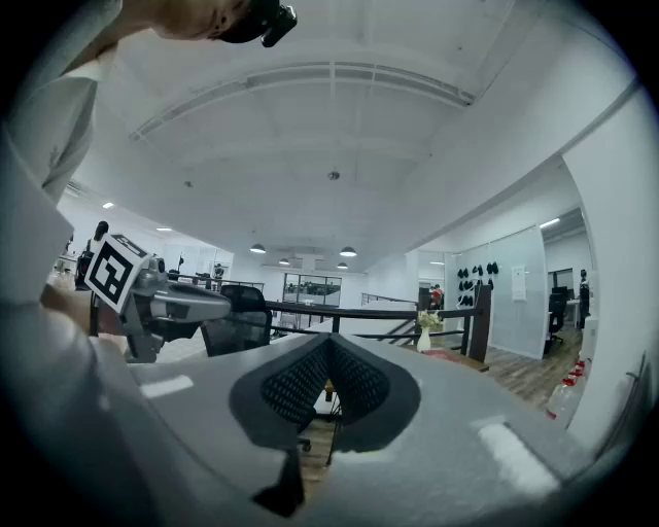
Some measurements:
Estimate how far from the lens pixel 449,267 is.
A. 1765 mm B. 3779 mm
B. 3779 mm
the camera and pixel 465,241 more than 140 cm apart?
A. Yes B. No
A. Yes
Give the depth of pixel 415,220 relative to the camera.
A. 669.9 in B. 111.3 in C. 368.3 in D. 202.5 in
B. 111.3 in
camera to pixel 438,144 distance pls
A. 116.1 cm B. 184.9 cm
B. 184.9 cm
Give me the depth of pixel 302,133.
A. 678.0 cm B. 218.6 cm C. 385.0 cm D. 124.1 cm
B. 218.6 cm
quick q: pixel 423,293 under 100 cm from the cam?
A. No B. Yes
A. No
